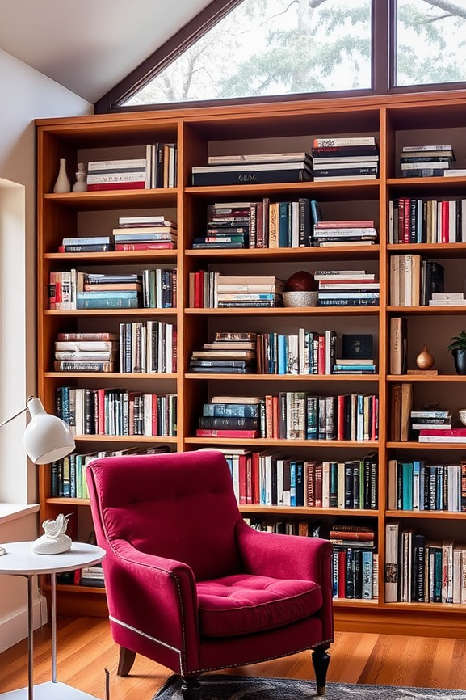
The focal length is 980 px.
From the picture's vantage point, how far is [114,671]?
12.8ft

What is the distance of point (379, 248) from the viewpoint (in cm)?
448

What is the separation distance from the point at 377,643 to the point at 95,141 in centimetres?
286

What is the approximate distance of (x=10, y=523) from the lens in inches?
175

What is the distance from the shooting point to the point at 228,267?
507cm

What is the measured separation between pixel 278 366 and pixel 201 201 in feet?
3.08

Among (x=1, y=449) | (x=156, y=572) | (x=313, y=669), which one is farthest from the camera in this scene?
(x=1, y=449)

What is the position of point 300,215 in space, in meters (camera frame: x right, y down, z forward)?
(0.31, -0.62, 4.61)

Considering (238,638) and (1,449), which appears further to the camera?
(1,449)

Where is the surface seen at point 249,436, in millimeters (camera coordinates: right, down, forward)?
(77, 412, 4639)

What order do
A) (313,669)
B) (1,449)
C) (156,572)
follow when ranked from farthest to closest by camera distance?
(1,449)
(313,669)
(156,572)

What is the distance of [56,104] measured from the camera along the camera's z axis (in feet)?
16.3

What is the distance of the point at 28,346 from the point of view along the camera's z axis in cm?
473

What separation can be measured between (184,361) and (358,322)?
889 millimetres

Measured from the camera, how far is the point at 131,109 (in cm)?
519

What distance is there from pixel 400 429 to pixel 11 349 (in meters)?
1.87

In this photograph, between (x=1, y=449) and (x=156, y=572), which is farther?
(x=1, y=449)

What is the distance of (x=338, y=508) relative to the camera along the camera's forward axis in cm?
452

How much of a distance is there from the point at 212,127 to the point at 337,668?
259cm

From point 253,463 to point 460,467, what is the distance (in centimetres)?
96

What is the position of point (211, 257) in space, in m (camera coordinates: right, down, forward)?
(-0.11, -0.45, 4.81)

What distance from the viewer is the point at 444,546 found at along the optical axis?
4466 mm

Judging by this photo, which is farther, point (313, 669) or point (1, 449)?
point (1, 449)
